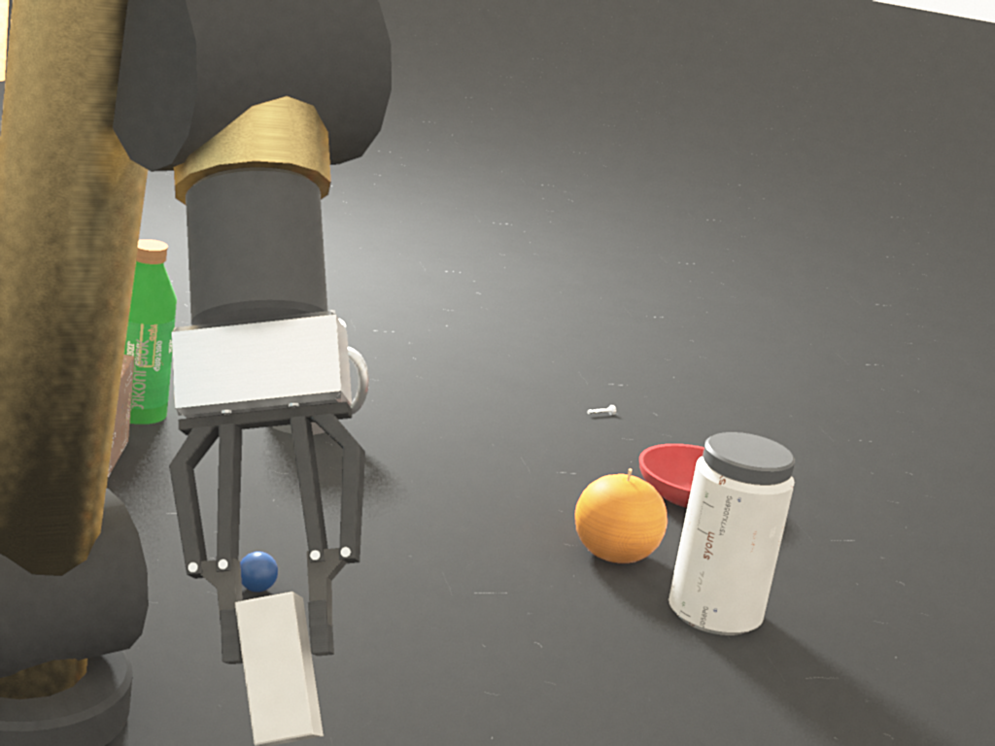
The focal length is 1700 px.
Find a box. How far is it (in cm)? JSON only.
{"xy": [278, 669], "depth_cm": 81.3}
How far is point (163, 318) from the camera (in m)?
1.527
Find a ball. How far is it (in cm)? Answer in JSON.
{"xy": [258, 571], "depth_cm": 127.9}
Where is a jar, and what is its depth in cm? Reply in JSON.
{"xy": [732, 533], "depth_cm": 130.5}
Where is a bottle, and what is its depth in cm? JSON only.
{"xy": [151, 333], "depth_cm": 152.6}
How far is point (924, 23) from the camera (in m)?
5.209
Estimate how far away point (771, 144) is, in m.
3.160
